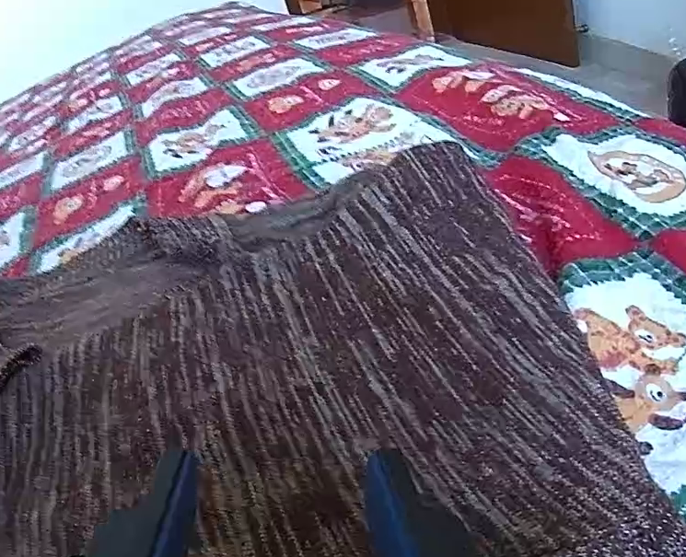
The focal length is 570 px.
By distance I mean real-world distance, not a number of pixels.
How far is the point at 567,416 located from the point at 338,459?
0.06 meters

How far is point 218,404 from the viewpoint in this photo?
0.18 m

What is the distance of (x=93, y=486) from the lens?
15.8cm

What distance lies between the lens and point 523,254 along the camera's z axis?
0.616 ft

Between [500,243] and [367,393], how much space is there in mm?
72

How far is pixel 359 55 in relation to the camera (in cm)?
49.9

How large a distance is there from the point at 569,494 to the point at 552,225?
12.5 cm

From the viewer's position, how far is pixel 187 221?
268 millimetres

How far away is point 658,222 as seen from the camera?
0.21 meters

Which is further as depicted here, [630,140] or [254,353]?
[630,140]

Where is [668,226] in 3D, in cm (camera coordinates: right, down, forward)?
(13.3, -2.3, 20.3)

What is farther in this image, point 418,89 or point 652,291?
point 418,89

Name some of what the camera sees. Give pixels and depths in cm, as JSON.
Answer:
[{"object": "brown sweater", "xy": [271, 329], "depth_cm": 19.8}]

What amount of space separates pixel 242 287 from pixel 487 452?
0.12 meters

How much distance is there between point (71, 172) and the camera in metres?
0.46

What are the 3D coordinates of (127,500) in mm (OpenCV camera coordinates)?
(-64, 67, 152)

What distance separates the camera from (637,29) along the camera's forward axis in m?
1.69

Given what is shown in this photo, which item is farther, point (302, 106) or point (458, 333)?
point (302, 106)
